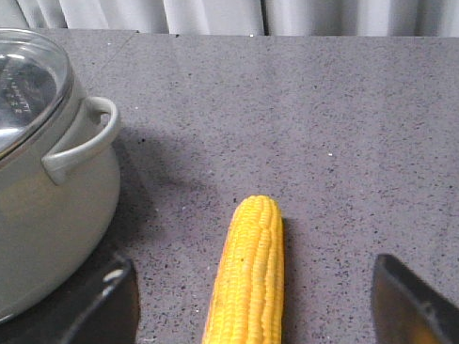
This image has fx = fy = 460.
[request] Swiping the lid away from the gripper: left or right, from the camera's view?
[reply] left
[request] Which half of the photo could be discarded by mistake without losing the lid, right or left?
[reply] right
